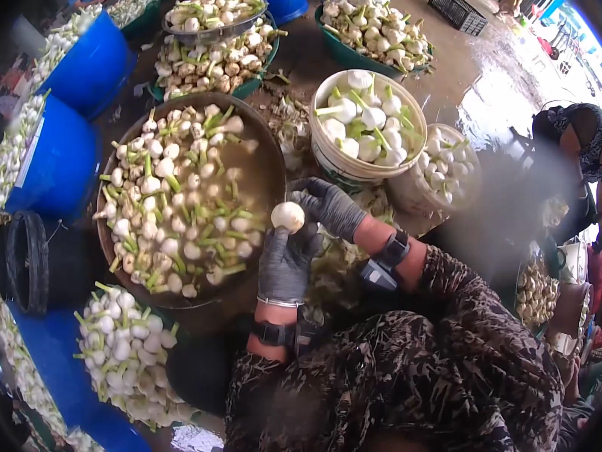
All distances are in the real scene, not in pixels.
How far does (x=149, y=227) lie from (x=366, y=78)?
2.211ft

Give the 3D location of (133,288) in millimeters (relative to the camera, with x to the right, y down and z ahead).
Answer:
(-504, 186, 544)

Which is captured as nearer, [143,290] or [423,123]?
[423,123]

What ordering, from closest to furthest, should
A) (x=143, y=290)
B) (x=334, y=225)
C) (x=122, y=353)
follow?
(x=334, y=225) → (x=122, y=353) → (x=143, y=290)

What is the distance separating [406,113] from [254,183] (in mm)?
438

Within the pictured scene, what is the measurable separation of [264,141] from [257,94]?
36.5 cm

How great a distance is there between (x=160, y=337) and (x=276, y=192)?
1.723ft

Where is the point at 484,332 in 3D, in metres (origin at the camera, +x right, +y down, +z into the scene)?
(0.200, 0.114, 0.170)

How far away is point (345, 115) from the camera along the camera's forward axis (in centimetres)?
45.8

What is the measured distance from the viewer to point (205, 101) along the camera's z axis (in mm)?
589

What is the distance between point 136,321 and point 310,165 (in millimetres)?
707

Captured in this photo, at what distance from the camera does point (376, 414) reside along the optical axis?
0.154 metres

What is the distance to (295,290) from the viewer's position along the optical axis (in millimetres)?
350

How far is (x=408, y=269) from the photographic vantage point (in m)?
0.315

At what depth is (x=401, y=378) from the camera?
0.595 ft

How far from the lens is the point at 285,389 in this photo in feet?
0.807

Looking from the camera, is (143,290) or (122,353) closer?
(122,353)

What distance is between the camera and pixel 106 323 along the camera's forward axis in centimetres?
44.2

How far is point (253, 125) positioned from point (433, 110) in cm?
78.7

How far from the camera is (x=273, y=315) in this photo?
331 millimetres

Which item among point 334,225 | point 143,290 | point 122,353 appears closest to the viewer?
point 334,225

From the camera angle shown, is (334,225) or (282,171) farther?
(282,171)

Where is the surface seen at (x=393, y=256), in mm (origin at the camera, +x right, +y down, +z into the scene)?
(137, 45, 320)
